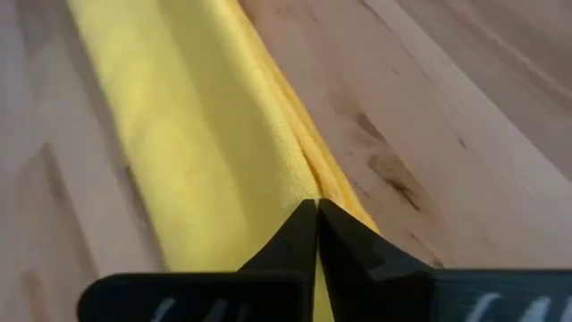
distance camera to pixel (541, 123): 0.114 metres
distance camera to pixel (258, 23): 0.159 metres
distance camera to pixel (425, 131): 0.126 metres
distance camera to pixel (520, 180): 0.113 metres
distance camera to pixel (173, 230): 0.154 metres
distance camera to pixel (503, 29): 0.123 metres
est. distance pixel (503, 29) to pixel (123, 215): 0.212 metres
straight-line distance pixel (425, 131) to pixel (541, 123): 0.042 metres
